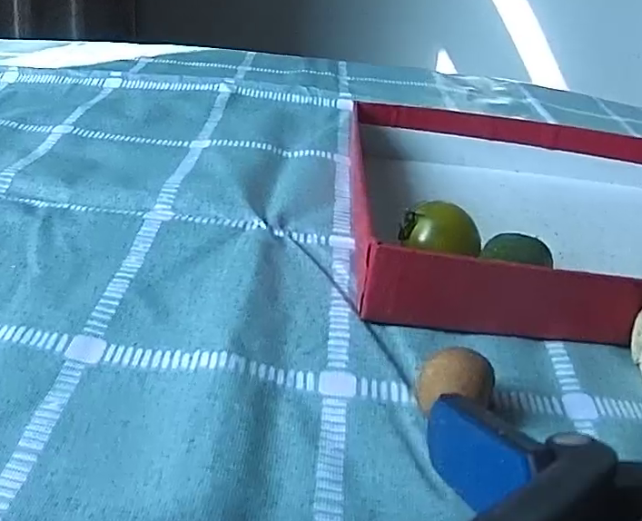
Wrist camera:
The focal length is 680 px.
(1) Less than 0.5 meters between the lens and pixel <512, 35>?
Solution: no
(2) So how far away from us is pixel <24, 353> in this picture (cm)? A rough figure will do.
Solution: Maybe 22 centimeters.
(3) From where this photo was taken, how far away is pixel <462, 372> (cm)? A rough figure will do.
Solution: Around 21 centimeters.
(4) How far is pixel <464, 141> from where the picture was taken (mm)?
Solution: The camera is 415 millimeters from pixel <464, 141>.
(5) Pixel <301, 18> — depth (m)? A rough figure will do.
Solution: 1.20 meters from the camera.
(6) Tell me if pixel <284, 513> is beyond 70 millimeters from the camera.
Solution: yes
